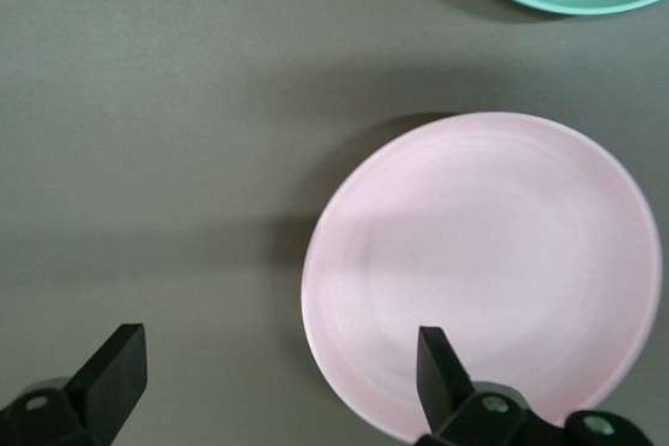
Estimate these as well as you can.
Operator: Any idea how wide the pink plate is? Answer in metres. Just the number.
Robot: 0.202
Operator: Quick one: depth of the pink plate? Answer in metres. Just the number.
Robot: 0.281
